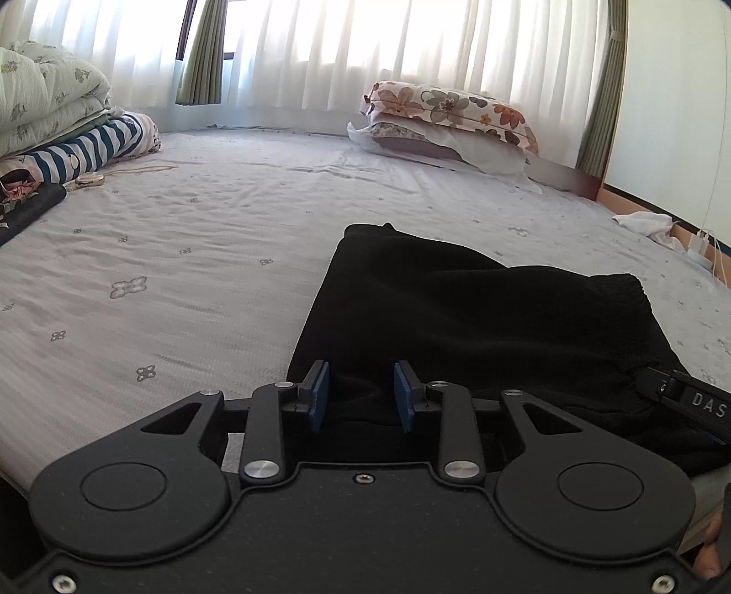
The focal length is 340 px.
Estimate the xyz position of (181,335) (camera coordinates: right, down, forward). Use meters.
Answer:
(-0.117, 0.031, 0.192)

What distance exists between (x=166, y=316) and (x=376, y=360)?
5.80 inches

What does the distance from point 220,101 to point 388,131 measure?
1.004m

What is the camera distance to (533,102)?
153.3cm

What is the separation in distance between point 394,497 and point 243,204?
45.2cm

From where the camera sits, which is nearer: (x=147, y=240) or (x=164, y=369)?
(x=164, y=369)

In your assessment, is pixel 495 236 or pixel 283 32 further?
pixel 283 32

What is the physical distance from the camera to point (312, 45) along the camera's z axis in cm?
144.0

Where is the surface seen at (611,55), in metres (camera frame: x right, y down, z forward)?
(1.474, -1.377, 1.264)

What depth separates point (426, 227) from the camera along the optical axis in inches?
18.73

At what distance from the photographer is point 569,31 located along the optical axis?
128.8 cm

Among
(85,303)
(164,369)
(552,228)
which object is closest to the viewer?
(164,369)

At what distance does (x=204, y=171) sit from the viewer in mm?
613

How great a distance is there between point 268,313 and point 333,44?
5.777 ft

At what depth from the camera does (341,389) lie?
0.156 m

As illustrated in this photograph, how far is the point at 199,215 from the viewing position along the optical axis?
1.262ft

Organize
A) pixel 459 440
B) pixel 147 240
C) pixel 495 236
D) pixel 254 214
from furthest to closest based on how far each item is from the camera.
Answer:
1. pixel 495 236
2. pixel 254 214
3. pixel 147 240
4. pixel 459 440

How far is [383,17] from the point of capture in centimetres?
136.0

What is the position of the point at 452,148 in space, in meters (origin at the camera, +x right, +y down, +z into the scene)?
(0.350, -0.547, 1.250)

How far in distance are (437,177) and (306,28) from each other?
1212 mm

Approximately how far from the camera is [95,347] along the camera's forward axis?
161mm

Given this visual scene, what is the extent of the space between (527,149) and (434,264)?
1.257 m
